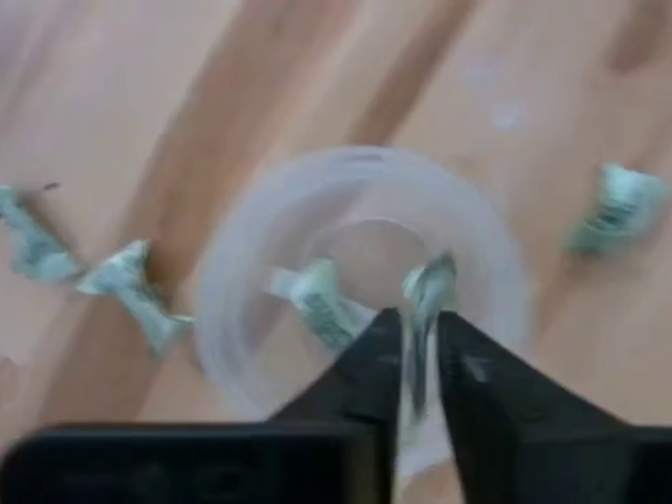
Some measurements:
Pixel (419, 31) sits 7.7in from the camera.
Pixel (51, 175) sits 8.8in from the camera.
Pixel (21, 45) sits 8.8in from the camera.
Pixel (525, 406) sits 2.4in from the camera.
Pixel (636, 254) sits 7.2in from the camera.
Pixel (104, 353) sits 8.7in from the camera.
